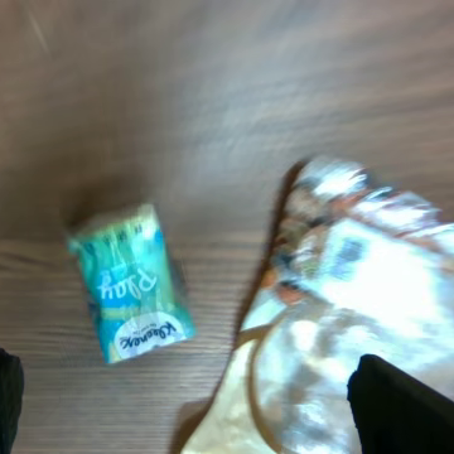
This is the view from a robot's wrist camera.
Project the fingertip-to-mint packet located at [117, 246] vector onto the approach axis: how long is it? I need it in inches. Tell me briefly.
Looks like 4.0 in.
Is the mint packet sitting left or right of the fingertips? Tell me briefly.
Hmm, left.
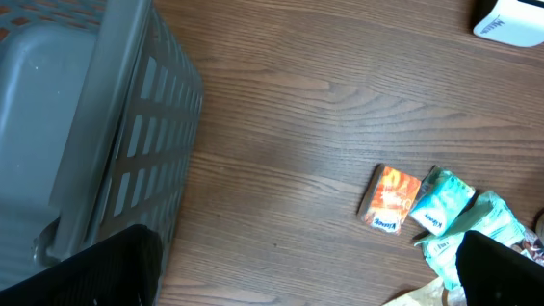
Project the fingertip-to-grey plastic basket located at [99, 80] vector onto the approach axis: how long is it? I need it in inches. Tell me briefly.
Looks like 1.6 in.
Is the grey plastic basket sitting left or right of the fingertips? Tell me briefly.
Hmm, left.
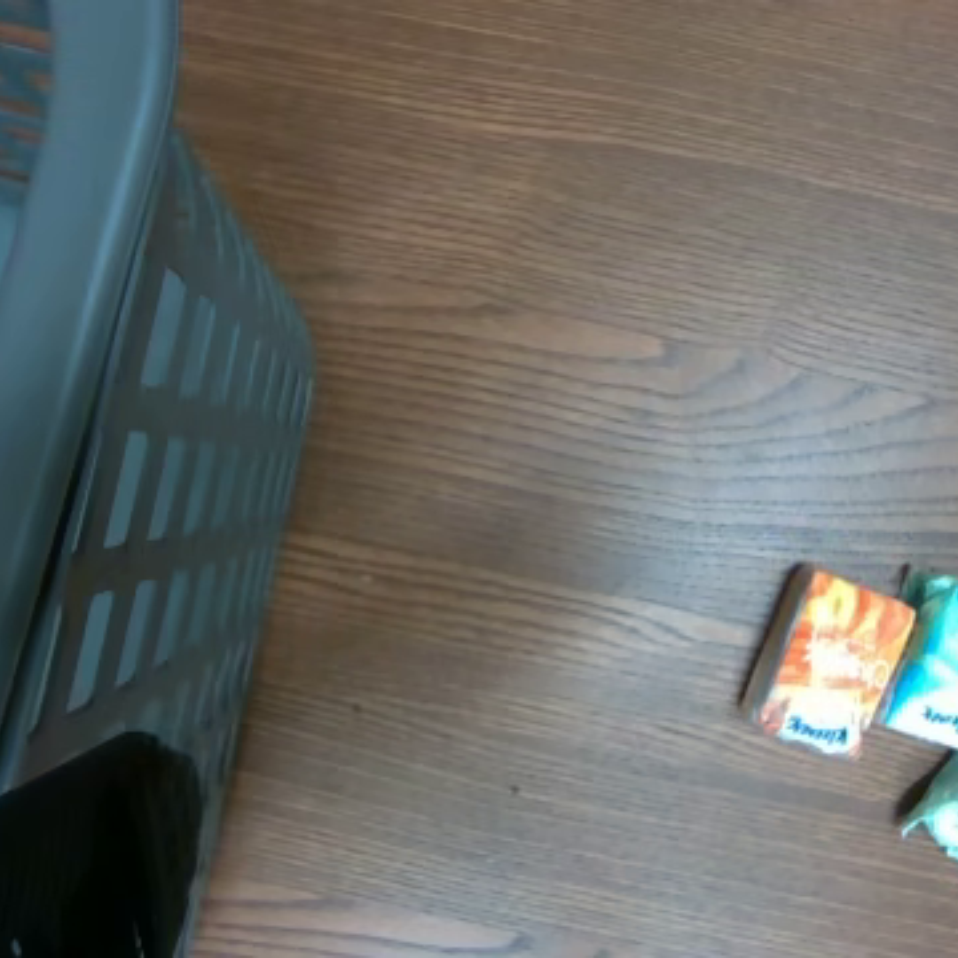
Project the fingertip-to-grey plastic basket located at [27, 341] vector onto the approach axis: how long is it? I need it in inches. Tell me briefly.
Looks like 1.6 in.
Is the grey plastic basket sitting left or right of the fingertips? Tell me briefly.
Hmm, left.
